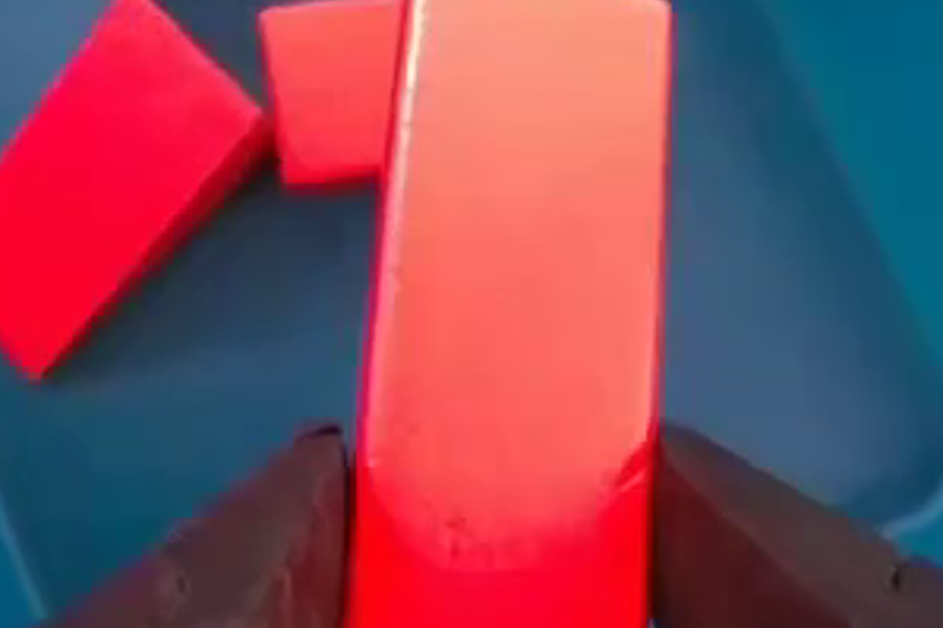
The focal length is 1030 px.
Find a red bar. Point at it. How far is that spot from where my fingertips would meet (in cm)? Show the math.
Where the fingertips would meet: pixel (497, 466), depth ~ 11.0 cm
Red bar: pixel (326, 39), depth ~ 17.0 cm
Forward = object depth - fingertip depth = 17.0 - 11.0 = 6.0 cm
Right of the fingertips ~ -2.3 cm
Down from the fingertips ~ -6.0 cm
Straight-line distance = sqrt(forward**2 + right**2 + down**2) = sqrt(6.0**2 + (-2.3)**2 + (-6.0)**2) = 8.8 cm
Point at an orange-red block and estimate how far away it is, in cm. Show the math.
Pixel: (496, 594)
Edges: (365, 405), (655, 418)
Size in pixels = sqrt((655 - 365)**2 + (418 - 405)**2) = 290 px
Real size ~ 2.8 cm
Depth = focal length * real size / size in pixels = 1030 * 2.8 / 290 = 9.9 cm
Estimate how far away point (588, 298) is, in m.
0.099
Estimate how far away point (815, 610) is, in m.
0.068
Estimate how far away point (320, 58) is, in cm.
17.0
